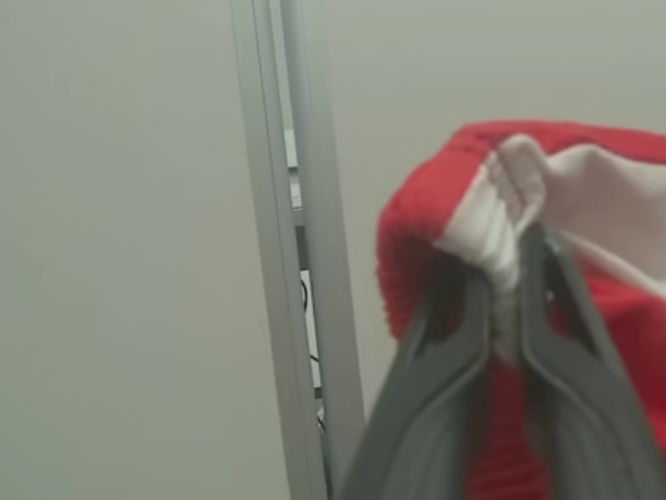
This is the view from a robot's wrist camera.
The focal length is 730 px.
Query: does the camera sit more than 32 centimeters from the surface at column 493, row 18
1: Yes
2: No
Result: 1: Yes
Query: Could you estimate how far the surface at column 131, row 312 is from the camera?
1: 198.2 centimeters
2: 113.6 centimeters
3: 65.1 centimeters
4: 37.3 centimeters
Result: 3: 65.1 centimeters
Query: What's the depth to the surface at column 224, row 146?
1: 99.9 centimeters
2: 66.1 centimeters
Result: 2: 66.1 centimeters
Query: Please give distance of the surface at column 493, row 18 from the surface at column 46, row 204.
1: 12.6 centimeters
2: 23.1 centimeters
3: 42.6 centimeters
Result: 3: 42.6 centimeters
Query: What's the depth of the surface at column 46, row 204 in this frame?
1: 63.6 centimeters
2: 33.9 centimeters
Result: 1: 63.6 centimeters
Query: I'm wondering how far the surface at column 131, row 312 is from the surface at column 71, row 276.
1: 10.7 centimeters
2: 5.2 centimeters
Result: 2: 5.2 centimeters
